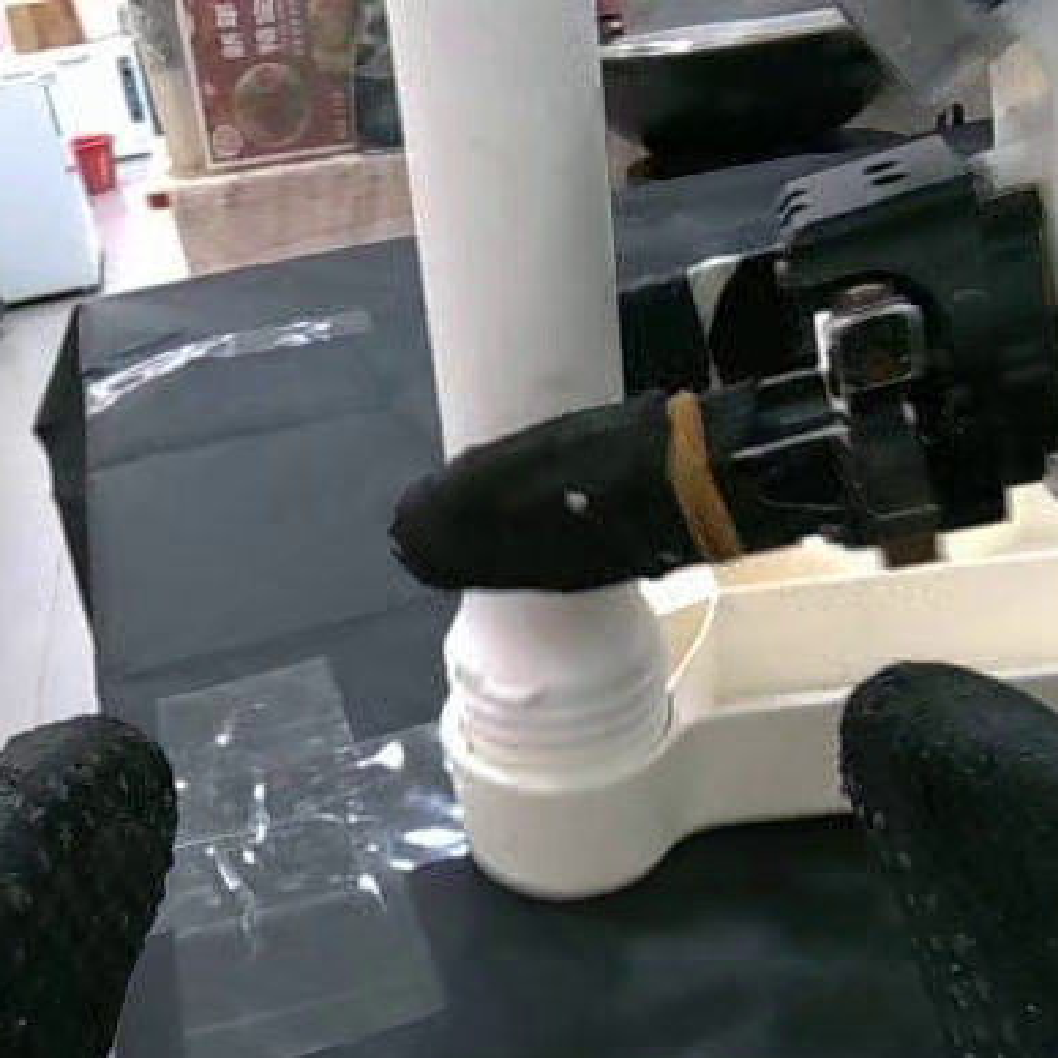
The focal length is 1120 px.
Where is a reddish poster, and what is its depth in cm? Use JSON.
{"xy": [271, 55], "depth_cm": 129.1}
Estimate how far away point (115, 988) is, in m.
0.087
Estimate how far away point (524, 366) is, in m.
0.209
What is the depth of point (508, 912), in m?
0.256
